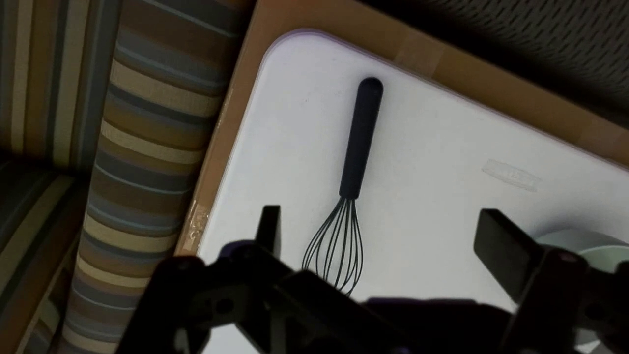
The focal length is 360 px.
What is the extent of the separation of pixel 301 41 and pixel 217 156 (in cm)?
16.5

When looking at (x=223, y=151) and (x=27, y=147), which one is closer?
(x=223, y=151)

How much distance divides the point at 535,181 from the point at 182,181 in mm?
432

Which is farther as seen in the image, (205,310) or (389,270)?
(389,270)

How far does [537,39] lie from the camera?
0.360 meters

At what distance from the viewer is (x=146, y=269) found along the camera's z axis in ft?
1.678

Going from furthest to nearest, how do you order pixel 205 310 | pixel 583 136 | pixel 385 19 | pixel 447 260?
pixel 447 260 → pixel 583 136 → pixel 385 19 → pixel 205 310

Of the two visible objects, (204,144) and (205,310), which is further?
(204,144)

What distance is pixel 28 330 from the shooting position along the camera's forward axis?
499 millimetres

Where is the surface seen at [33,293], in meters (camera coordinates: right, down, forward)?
(-0.400, 0.163, 0.512)

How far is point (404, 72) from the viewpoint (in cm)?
35.7

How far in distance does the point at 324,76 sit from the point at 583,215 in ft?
1.190

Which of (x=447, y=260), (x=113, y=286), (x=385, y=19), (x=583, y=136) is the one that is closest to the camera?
(x=385, y=19)

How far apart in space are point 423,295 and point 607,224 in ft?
0.799

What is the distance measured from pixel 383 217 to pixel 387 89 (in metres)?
0.152

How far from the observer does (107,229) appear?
1.575ft

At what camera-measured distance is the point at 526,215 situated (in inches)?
17.33

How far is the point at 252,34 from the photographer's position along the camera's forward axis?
0.371 metres

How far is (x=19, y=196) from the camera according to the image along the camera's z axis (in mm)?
558

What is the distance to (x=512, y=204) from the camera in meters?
0.432

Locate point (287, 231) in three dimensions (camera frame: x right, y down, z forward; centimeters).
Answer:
(-3.4, 6.3, 43.0)

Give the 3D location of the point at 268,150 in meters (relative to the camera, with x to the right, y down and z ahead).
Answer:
(-0.051, -0.030, 0.386)

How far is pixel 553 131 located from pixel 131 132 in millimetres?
484
